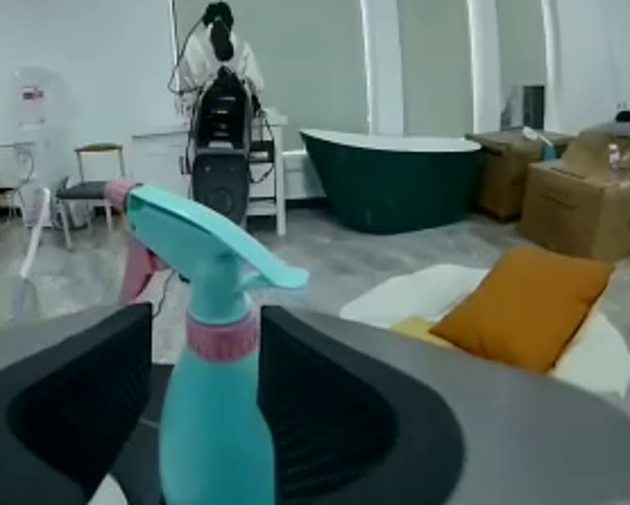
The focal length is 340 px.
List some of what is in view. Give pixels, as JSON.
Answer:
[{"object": "bottle", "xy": [218, 442]}]

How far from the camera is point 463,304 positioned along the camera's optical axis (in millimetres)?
1184

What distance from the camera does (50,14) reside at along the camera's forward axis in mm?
1676

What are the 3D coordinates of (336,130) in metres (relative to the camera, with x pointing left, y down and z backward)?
(-0.202, -0.944, -2.660)

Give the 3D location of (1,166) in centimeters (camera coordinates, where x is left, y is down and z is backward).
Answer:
(262.5, -56.7, -206.4)

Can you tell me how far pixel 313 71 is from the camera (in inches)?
95.07

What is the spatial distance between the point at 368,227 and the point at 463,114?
142.9cm

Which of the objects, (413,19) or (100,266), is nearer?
(100,266)

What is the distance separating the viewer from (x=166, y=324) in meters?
1.49

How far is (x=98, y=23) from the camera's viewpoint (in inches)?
72.12

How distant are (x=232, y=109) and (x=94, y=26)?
1575mm

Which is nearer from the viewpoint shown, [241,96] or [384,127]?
[241,96]

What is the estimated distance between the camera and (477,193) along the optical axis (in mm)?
2464

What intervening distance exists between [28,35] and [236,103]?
205.9 centimetres

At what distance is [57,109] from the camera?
2032 mm

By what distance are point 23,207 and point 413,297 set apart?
2.54 meters

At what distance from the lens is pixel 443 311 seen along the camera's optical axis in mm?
1311

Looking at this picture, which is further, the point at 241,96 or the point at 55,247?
the point at 55,247
